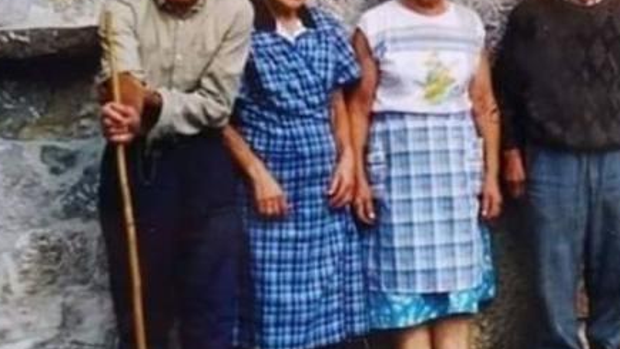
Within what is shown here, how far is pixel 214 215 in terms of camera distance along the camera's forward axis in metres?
3.58

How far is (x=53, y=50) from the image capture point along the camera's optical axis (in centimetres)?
377

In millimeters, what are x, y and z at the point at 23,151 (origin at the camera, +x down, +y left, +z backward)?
(-69, 847, -3939)

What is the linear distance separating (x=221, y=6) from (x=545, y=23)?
1.03m

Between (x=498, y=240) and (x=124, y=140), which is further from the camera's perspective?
(x=498, y=240)

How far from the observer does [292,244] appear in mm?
3793

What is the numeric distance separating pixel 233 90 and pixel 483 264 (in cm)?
102

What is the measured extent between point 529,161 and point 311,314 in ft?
2.74

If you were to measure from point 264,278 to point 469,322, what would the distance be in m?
0.78

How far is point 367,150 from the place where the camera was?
3.92 metres

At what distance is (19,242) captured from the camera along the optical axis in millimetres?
3965

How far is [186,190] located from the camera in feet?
11.7

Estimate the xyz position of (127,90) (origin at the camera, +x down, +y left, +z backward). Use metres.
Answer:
(-0.22, 0.47, -3.42)

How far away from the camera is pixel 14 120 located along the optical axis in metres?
3.92

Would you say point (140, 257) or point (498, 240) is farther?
point (498, 240)

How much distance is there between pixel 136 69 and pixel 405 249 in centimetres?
98

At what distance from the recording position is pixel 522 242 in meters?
4.23

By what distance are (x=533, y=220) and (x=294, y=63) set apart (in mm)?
908

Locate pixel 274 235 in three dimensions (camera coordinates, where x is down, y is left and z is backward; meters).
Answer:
(0.18, 0.10, -3.78)

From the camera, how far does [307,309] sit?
383 cm
